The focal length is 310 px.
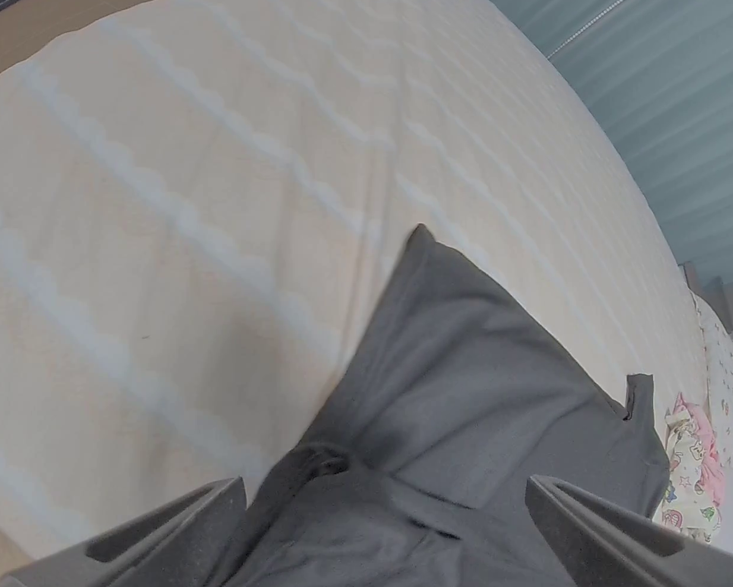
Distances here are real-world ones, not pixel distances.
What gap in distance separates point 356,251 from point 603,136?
1.148 meters

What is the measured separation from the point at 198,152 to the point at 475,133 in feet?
0.986

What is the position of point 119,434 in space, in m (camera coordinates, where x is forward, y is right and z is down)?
(0.108, -0.113, 0.059)

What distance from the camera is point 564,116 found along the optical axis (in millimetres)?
606

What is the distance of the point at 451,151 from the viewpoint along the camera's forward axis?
0.977ft

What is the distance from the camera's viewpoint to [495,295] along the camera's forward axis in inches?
9.31

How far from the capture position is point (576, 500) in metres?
0.060

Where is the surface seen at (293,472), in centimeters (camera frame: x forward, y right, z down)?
(13.2, -3.6, 8.5)

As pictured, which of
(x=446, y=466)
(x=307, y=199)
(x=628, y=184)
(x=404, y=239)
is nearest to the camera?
(x=446, y=466)

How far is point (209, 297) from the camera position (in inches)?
5.90

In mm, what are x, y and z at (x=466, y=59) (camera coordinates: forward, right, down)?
(428, 155, -384)

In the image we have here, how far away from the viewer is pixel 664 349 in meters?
0.520

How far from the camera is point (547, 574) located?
0.587 feet

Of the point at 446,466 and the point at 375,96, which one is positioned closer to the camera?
the point at 446,466

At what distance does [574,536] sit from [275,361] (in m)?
0.145

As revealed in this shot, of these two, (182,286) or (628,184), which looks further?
(628,184)

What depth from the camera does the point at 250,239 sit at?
171 millimetres

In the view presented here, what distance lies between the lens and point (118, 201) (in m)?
0.141

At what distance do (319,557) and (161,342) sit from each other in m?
0.130

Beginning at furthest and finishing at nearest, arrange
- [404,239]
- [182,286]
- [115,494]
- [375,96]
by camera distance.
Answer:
[375,96]
[404,239]
[182,286]
[115,494]

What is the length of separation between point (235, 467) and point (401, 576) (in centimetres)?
11.5

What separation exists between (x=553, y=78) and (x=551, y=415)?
1.001 metres

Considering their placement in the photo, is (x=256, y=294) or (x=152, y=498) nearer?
(x=152, y=498)
